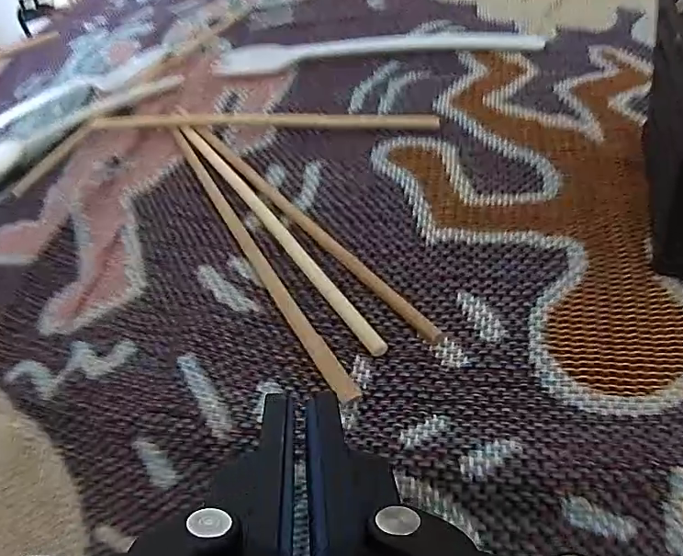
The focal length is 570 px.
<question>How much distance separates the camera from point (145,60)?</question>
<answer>Maybe 32.4 cm.</answer>
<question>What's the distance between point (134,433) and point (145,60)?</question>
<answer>Roughly 25.5 cm in a straight line.</answer>
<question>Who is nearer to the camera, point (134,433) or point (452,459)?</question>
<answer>Point (452,459) is in front.</answer>
